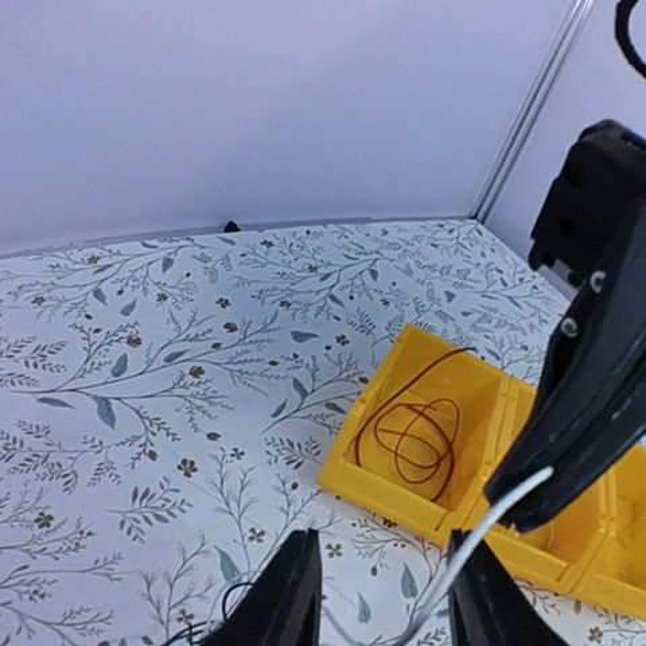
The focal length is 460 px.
- the yellow bin located at (436, 417) from gripper fingertips: 0.386 meters.
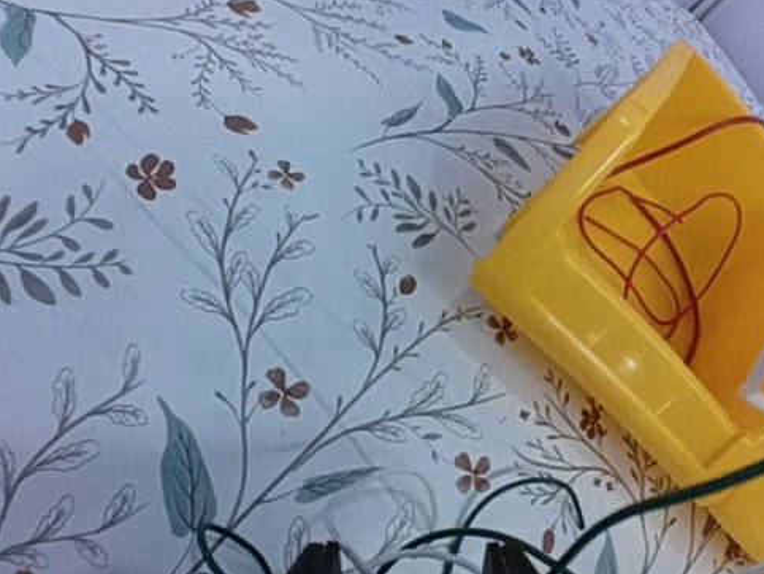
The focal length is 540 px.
- the yellow three-part bin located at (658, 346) from gripper fingertips: 0.106 meters.
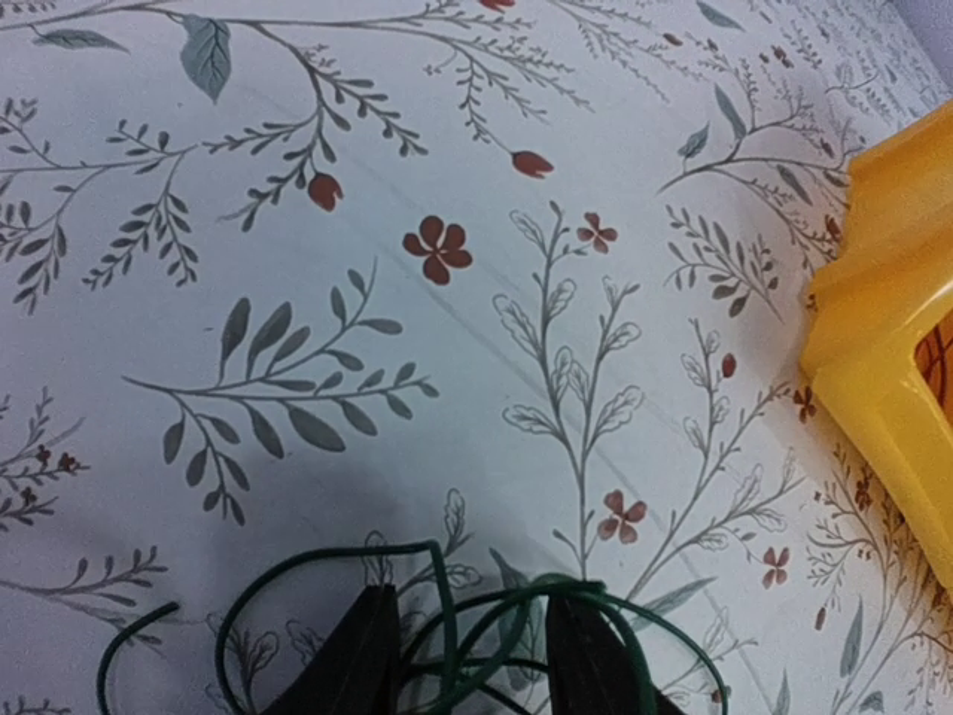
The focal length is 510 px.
- the yellow bin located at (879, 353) from gripper fingertips: 0.117 meters.
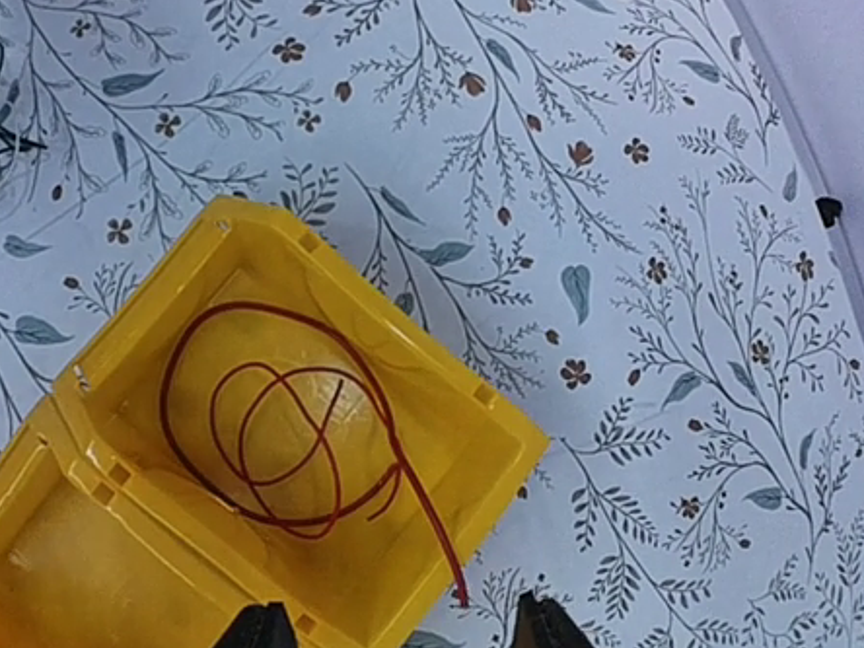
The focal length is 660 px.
- the yellow three-part bin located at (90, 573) from gripper fingertips: 0.251 meters.
